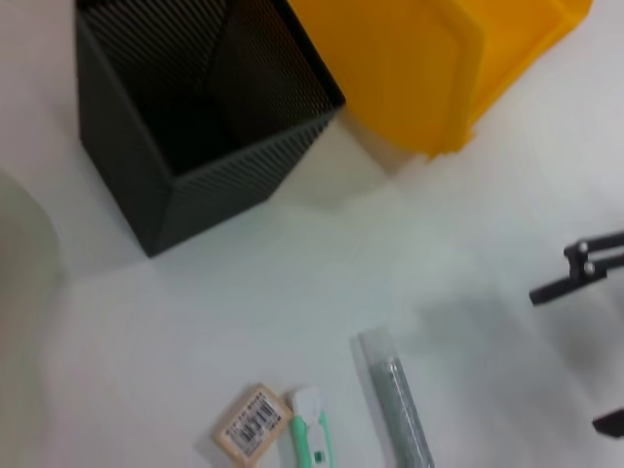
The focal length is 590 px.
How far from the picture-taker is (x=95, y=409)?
264 millimetres

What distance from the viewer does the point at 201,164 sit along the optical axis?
0.31 meters

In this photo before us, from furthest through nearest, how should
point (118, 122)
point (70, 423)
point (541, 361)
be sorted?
point (541, 361)
point (70, 423)
point (118, 122)

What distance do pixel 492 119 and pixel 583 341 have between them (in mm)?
148

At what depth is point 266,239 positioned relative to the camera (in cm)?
31.2

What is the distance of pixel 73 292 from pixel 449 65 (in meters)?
0.20

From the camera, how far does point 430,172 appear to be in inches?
14.09

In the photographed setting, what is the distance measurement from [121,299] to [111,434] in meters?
0.06

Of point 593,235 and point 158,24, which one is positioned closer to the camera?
point 158,24

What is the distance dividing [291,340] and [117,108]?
0.482ft

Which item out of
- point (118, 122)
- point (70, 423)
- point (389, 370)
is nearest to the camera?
point (118, 122)

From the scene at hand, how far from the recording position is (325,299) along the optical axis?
1.027ft

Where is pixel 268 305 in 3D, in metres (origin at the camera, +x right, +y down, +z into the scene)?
(-0.019, 0.035, 0.302)

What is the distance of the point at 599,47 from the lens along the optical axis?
0.44 m

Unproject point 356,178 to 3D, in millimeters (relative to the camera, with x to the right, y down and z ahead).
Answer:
(29, -33, 340)

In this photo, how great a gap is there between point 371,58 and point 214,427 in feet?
0.64

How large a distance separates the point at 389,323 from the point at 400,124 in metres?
0.11

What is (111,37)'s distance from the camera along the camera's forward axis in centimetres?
22.7

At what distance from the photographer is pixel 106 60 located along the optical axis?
0.20 metres

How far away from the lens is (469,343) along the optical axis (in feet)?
1.09

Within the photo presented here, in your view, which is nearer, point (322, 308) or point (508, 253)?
point (322, 308)

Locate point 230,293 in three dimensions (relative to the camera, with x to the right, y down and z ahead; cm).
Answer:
(-3.8, 2.9, 29.8)
